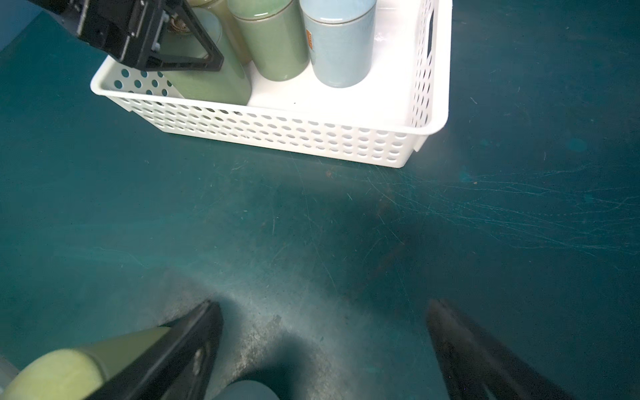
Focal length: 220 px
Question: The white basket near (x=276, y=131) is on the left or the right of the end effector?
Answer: The white basket near (x=276, y=131)? left.

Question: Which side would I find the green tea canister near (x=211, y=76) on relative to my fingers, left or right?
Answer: I'm going with left.

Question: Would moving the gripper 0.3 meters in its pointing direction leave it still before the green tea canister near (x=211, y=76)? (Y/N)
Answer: N

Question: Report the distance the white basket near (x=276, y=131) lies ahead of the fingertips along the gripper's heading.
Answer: About 172 millimeters along the axis.

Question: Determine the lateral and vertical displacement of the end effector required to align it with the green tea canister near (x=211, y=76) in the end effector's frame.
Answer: Move 120 millimeters to the left and 84 millimeters up.

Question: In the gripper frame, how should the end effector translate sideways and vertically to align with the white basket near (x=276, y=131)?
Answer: To line the gripper up with the white basket near (x=276, y=131) in its own frame, it should move 47 millimeters to the left and 36 millimeters up.

